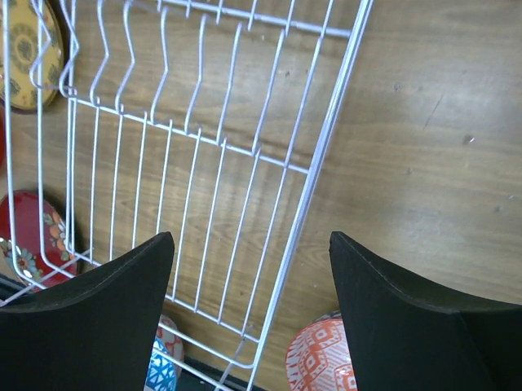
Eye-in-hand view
To line up with the yellow-patterned plate at column 22, row 15, the gripper should sidestep left.
Horizontal move in the image needed to bring the yellow-patterned plate at column 22, row 15 to the dish rack at column 240, row 22: right.
